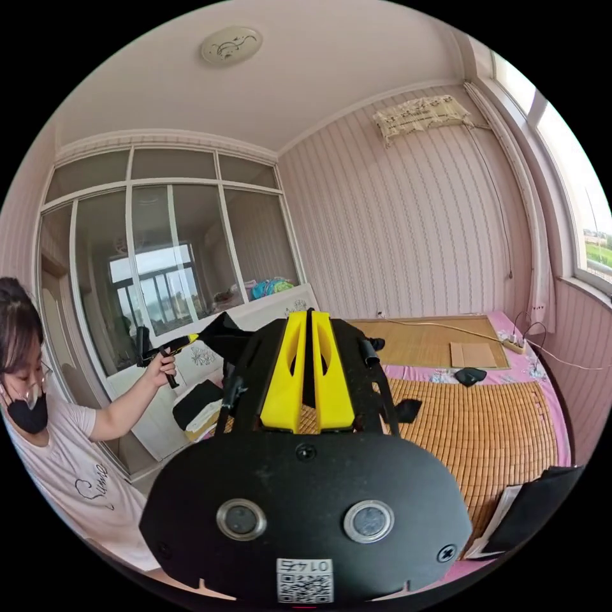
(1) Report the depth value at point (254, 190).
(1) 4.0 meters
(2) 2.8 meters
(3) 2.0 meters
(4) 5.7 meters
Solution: (3) 2.0 meters
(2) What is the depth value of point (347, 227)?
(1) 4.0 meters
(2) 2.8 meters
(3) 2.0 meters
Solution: (3) 2.0 meters
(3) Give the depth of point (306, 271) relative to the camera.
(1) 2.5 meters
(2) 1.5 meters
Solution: (1) 2.5 meters
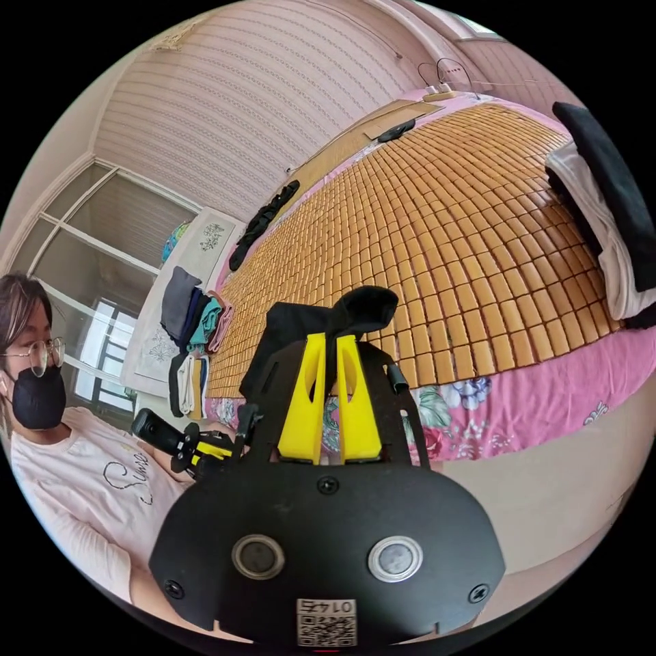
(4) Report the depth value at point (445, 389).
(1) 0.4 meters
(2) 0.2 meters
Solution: (2) 0.2 meters
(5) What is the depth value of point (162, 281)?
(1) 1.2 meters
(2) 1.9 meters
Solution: (1) 1.2 meters
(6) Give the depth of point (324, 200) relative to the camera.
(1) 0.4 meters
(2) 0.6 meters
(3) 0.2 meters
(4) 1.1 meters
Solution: (2) 0.6 meters
